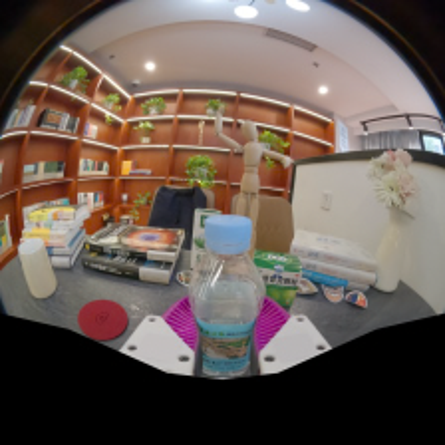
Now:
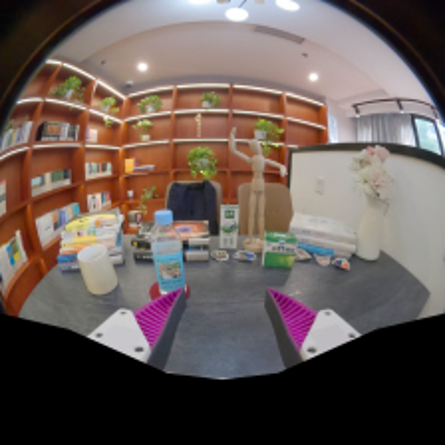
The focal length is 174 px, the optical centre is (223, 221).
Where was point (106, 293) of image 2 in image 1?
[42, 297]
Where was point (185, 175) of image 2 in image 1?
[181, 184]
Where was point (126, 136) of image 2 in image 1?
[126, 136]
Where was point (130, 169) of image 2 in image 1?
[126, 172]
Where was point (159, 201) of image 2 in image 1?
hidden
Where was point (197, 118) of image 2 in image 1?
[200, 125]
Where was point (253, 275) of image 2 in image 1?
hidden
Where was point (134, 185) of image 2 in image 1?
[129, 189]
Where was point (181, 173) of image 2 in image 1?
[178, 182]
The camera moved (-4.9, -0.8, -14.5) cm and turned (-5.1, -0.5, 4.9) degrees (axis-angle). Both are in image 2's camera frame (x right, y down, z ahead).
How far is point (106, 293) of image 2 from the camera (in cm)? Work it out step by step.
Match in image 1: (42, 297)
Lens distortion: too large to triangulate
Depth ≈ 28.6 cm
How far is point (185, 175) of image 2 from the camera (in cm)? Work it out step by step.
Match in image 1: (181, 184)
Lens distortion: small
With the camera's turn undone = (181, 184) rotated by (5.1, 0.5, -4.9) degrees = (178, 171)
Disparity in x = 178 - 185 = -7 px, too small to triangulate
Depth ≈ 236.3 cm
